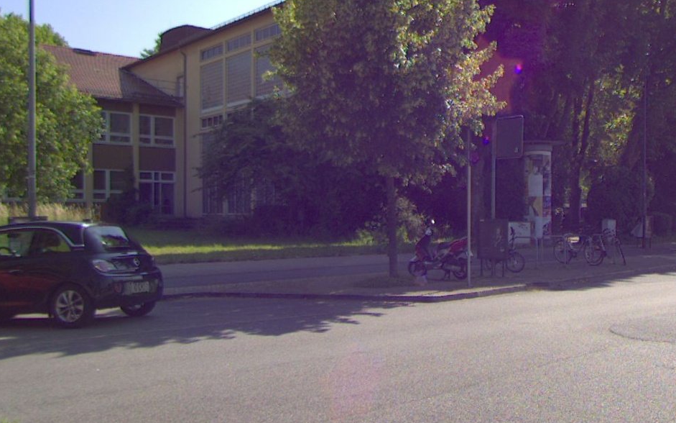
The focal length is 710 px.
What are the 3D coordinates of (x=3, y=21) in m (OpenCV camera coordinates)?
(-12.85, -7.10, 30.03)

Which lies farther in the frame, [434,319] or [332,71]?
[332,71]

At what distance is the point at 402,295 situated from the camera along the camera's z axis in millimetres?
12772

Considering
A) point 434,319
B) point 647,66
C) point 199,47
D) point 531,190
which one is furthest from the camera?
point 199,47

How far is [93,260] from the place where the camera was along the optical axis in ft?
33.7

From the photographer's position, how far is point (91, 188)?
5221cm

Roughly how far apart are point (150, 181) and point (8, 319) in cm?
3882

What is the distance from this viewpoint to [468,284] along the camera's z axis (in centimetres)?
1343

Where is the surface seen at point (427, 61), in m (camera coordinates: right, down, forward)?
(1.56, -2.50, 12.21)

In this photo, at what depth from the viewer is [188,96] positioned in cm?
4898

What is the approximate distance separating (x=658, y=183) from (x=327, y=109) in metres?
31.6

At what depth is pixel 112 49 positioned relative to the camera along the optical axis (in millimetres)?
63739

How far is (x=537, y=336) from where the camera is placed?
7751mm

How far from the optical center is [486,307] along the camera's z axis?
10.7 m

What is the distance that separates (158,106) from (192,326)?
42.1 meters

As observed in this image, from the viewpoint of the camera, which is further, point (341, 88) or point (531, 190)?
point (531, 190)

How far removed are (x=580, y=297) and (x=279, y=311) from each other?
16.3ft

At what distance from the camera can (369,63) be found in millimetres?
13321

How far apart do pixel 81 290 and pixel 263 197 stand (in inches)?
1230

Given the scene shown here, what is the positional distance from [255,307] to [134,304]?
190cm

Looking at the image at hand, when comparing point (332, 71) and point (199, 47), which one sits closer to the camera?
point (332, 71)

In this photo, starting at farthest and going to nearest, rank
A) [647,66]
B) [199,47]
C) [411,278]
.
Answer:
[199,47]
[647,66]
[411,278]

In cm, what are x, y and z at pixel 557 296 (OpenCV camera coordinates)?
(383, 143, 1194)
